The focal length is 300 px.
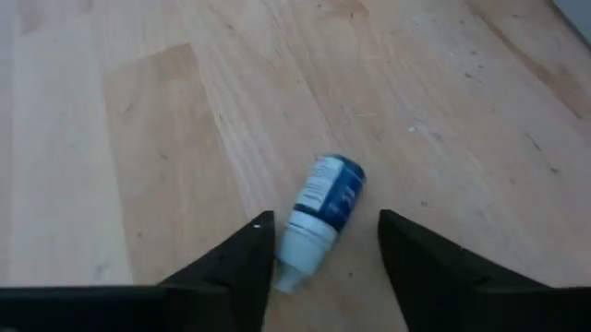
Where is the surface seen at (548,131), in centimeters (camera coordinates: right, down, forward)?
(8.6, -1.3, 10.2)

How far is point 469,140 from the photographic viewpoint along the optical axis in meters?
0.103

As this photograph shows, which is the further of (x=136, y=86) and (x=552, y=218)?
(x=136, y=86)

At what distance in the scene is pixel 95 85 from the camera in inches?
4.86

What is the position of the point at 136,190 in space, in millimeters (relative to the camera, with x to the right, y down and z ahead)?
(-58, 8, 107)

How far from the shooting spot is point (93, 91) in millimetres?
123

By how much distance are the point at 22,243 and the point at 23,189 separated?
0.067ft

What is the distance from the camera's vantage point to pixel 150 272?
0.097m

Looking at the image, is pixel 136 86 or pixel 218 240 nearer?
pixel 218 240

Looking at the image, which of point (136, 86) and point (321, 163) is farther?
point (136, 86)

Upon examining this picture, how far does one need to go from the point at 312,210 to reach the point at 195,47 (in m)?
0.088

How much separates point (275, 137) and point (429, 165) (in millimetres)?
55

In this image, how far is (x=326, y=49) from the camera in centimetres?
12.0

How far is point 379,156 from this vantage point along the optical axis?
0.340 feet

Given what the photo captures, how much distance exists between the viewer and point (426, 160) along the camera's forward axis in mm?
102

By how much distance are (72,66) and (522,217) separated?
7.15 inches

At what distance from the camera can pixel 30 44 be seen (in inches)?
5.26
